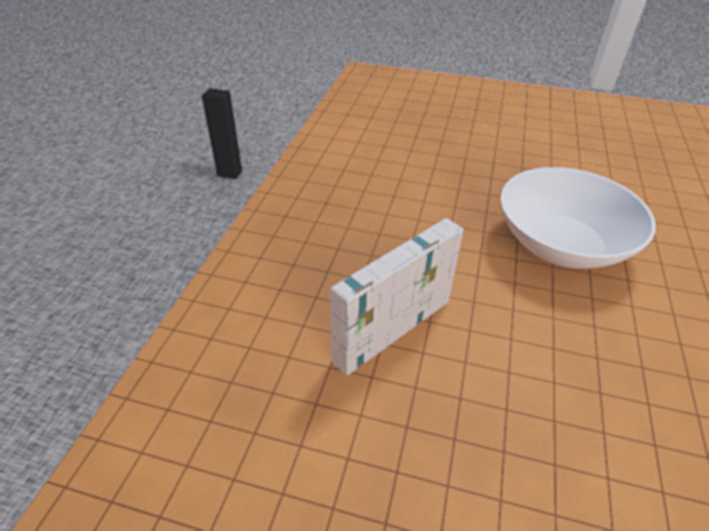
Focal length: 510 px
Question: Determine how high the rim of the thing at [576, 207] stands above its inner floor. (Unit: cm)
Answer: 3 centimeters

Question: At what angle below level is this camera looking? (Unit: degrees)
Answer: 43°

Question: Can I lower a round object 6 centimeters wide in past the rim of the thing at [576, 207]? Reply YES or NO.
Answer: YES

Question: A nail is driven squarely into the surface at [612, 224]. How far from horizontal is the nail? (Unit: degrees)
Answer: 43°

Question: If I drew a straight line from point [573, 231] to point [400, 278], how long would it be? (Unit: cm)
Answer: 19 centimeters

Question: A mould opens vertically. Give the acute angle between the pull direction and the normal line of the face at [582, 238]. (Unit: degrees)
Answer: 0°

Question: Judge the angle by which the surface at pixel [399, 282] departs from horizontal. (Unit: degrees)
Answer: 90°

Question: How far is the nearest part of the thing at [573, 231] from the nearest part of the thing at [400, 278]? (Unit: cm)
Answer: 6 centimeters

